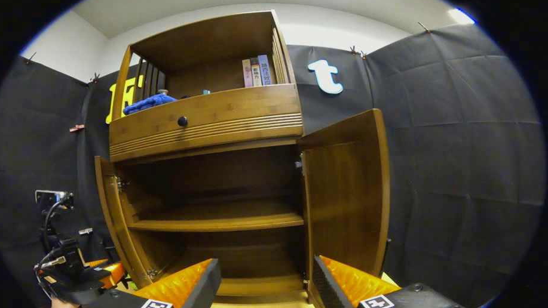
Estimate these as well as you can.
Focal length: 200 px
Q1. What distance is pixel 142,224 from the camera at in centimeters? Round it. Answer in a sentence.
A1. Measured from the camera, pixel 142,224 is 45 cm away.

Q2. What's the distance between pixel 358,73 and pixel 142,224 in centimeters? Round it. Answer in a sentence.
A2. A straight line from pixel 358,73 to pixel 142,224 would be 157 cm long.

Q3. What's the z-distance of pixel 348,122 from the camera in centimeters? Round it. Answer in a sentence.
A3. The scene depth at pixel 348,122 is 22 cm.

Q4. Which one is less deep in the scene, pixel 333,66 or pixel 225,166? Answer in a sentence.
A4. Of pixel 333,66 and pixel 225,166, the camera is closer to pixel 225,166.

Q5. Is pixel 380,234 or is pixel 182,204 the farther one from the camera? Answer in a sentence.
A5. Of pixel 380,234 and pixel 182,204, the one sitting further away is pixel 182,204.

